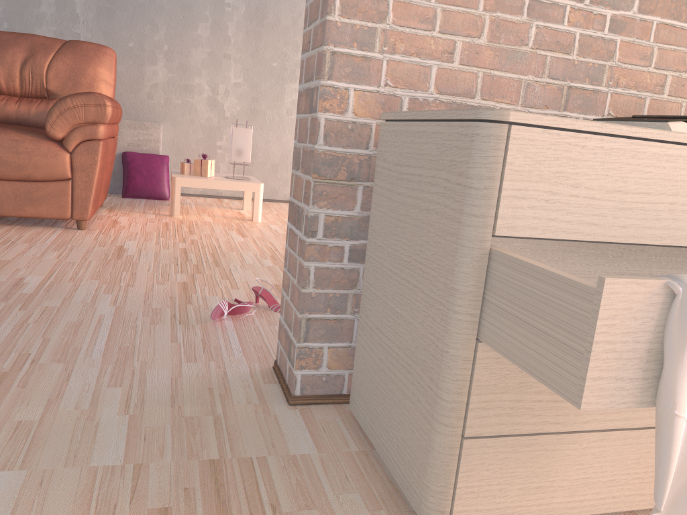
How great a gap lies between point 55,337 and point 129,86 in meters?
3.33

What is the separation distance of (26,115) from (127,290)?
5.93 ft

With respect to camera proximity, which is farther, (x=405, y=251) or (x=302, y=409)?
(x=302, y=409)

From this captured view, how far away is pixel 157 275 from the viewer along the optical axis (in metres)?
2.17

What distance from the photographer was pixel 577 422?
88 cm

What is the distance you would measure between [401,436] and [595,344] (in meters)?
0.44

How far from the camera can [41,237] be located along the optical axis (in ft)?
8.58

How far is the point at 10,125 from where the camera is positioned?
2.94m

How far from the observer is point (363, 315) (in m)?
1.16

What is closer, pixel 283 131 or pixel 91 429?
pixel 91 429

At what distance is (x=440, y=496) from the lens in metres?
0.85

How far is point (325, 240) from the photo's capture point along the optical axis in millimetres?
1194

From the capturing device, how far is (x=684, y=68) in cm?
134

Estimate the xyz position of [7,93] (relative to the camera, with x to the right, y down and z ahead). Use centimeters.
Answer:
(-185, -90, 328)

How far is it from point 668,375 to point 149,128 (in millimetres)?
4212

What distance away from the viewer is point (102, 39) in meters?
4.25

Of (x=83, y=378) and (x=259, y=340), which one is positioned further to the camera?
(x=259, y=340)

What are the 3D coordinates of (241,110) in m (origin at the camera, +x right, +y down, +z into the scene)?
(-0.79, -1.14, 4.62)

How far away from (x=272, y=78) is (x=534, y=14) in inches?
144

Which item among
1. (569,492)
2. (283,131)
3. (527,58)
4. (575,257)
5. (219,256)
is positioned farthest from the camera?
(283,131)

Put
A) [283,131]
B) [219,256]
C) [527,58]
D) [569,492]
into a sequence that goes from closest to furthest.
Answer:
1. [569,492]
2. [527,58]
3. [219,256]
4. [283,131]

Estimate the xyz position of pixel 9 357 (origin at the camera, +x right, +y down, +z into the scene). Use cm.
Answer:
(-75, 22, 134)

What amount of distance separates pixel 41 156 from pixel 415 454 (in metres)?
2.46
